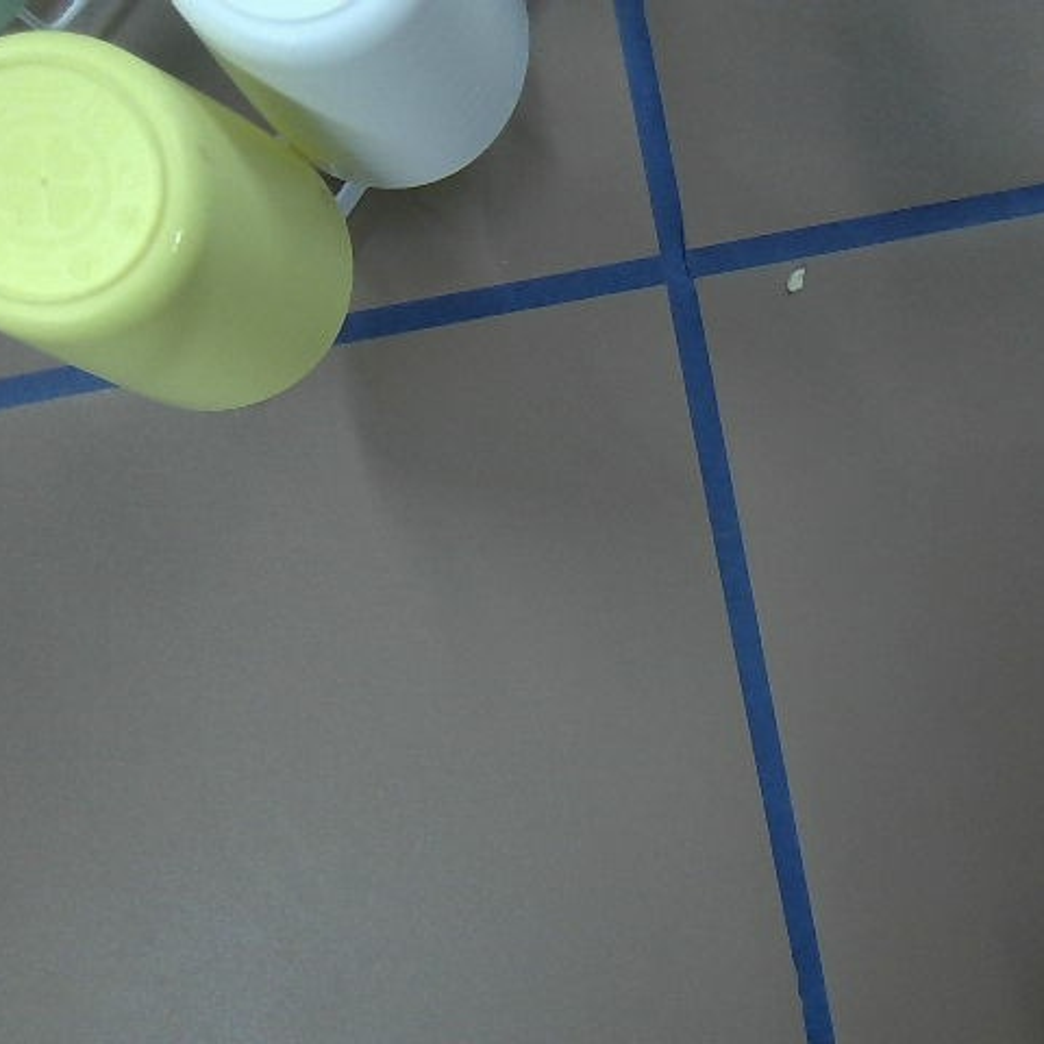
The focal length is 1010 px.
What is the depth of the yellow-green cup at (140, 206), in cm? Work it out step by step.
Real size ≈ 5.9 cm
Endpoints: (68, 362), (194, 92)
Size in pixels = sqrt((194 - 68)^2 + (362 - 92)^2) = 298 px
Depth = focal length * real size / size in pixels = 1010 * 5.9 / 298 = 20.0 cm
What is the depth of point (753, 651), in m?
0.355
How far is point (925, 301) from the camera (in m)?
0.349
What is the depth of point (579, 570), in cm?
35.2
